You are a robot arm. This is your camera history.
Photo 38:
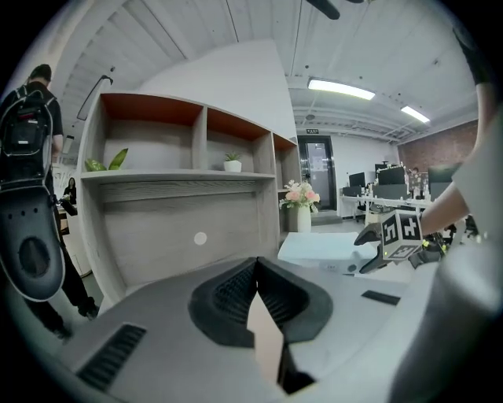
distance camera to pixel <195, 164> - 14 inches
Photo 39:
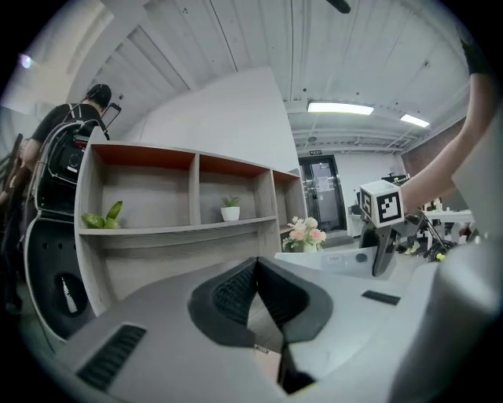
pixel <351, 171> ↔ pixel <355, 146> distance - 31 inches
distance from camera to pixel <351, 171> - 115 inches
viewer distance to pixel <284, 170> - 31 inches
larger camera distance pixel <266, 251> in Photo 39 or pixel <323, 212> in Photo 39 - pixel <323, 212> in Photo 39
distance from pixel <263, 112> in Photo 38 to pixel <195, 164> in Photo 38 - 24 inches
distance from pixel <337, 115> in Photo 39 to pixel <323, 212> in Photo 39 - 97 inches
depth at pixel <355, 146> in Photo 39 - 106 inches
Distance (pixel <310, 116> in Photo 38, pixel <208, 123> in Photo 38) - 102 inches
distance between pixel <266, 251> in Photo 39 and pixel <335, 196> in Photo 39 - 136 inches
